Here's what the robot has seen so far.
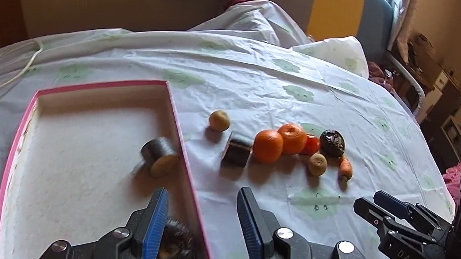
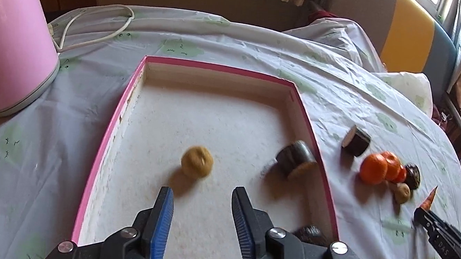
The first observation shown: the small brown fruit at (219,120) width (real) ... 2.6 centimetres.
